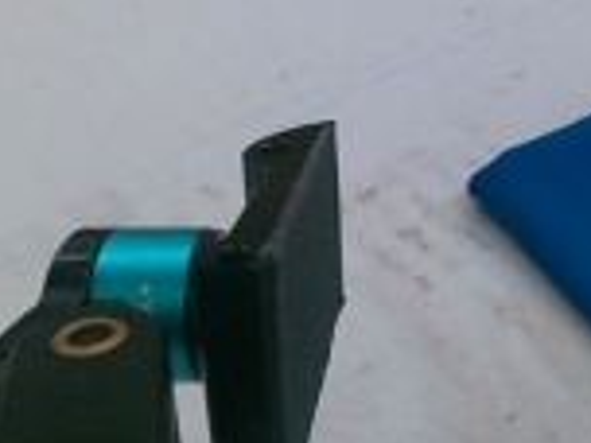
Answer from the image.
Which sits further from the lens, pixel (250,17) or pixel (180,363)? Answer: Pixel (250,17).
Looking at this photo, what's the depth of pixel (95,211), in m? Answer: 0.254 meters.
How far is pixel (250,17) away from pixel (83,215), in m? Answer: 0.104 meters.
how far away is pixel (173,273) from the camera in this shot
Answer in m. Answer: 0.086 meters.
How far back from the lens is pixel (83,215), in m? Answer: 0.253 meters.
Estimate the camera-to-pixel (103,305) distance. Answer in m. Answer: 0.078 meters.
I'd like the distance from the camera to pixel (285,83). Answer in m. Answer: 0.288 meters.
